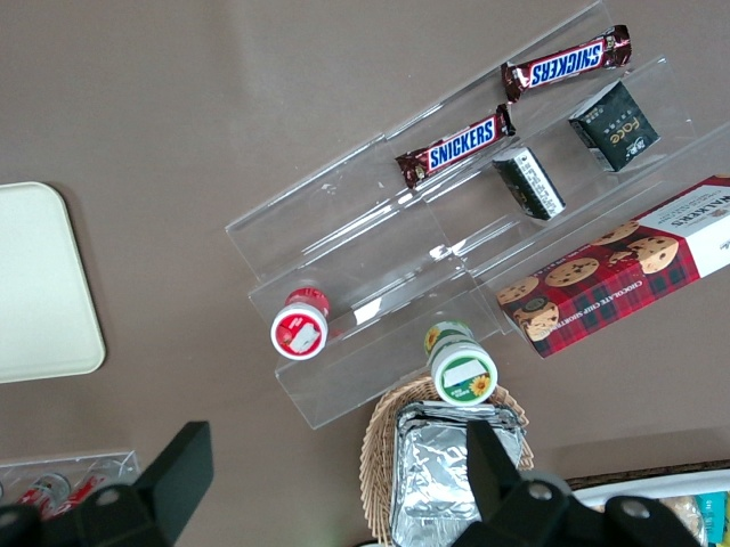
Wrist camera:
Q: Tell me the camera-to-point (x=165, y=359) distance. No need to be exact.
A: roughly 60 centimeters
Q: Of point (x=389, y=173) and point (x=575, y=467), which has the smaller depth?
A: point (x=389, y=173)
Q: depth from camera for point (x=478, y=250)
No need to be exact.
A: roughly 57 centimeters
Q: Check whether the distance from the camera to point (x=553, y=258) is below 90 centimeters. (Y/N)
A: Y
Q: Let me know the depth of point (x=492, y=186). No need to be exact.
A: roughly 56 centimeters
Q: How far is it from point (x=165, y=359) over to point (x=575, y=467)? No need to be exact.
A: roughly 59 centimeters
